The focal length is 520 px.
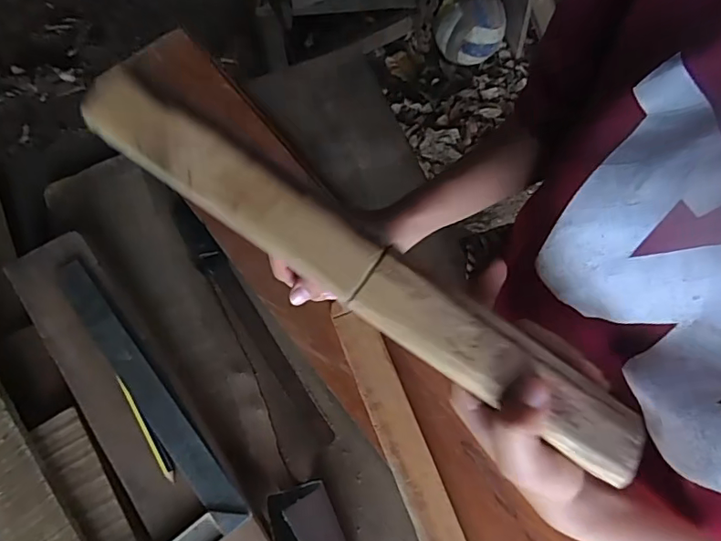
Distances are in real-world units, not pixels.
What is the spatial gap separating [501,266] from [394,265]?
0.215ft

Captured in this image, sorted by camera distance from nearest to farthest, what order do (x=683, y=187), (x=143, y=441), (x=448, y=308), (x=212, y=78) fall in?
1. (x=683, y=187)
2. (x=448, y=308)
3. (x=143, y=441)
4. (x=212, y=78)

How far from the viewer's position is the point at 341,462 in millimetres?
511

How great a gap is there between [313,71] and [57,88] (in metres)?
1.31

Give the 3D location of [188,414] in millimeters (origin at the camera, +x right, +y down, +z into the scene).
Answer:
(-159, 134, 480)

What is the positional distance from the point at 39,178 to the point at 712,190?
1743 millimetres

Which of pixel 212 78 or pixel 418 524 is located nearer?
pixel 418 524

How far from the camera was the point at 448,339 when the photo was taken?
0.24 meters

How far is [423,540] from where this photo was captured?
466 mm

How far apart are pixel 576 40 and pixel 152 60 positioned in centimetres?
52.0

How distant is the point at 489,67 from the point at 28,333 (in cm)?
145.8

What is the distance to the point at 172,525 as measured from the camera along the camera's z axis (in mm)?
443

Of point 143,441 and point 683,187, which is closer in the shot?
point 683,187

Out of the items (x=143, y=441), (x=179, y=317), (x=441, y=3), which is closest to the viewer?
(x=143, y=441)

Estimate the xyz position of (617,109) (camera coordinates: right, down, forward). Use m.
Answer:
(0.117, -0.073, 0.233)

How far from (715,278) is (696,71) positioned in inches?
3.33

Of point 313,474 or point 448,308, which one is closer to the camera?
point 448,308

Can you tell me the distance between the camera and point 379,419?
1.643ft

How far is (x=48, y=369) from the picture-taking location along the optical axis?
500 mm

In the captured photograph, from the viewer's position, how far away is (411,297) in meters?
0.24

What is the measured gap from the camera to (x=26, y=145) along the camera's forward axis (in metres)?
1.58

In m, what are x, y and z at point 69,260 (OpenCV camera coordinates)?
(-0.285, -0.009, 0.517)

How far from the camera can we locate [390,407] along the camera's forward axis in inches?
19.81
